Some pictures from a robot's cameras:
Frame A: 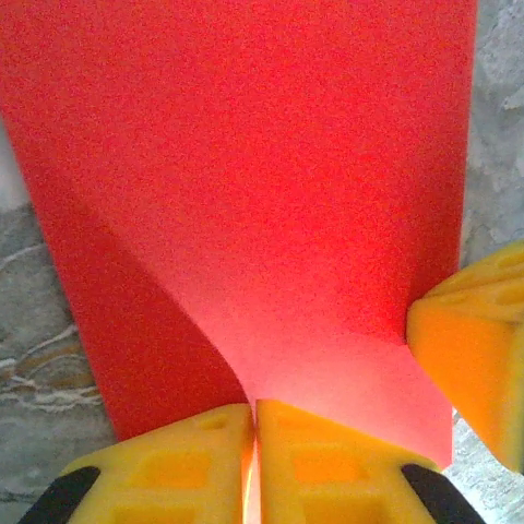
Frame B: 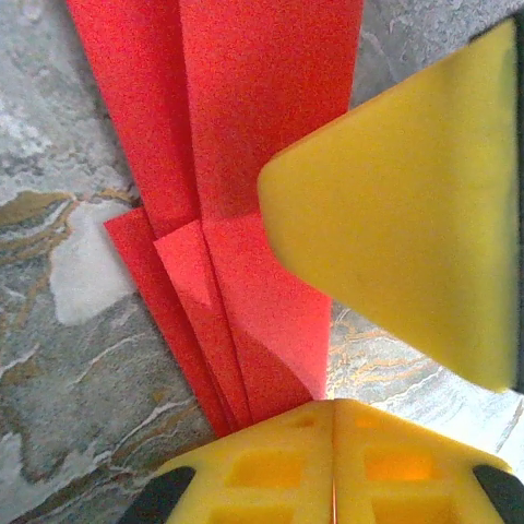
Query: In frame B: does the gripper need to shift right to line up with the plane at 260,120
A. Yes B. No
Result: B.
